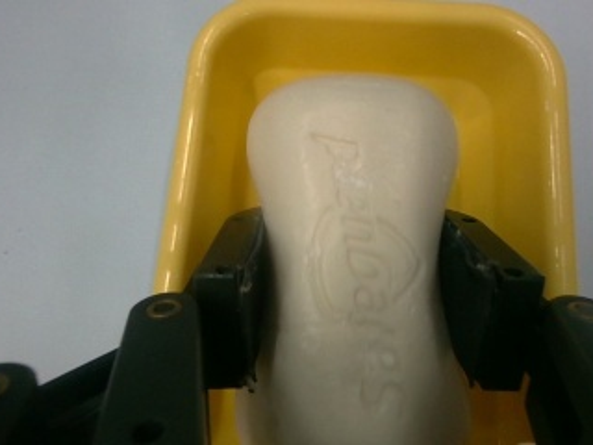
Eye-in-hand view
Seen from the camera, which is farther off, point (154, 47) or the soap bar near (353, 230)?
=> I'd go with point (154, 47).
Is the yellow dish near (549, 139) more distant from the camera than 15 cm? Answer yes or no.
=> No.
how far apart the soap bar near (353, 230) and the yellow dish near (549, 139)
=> My estimate is 5.7 cm.
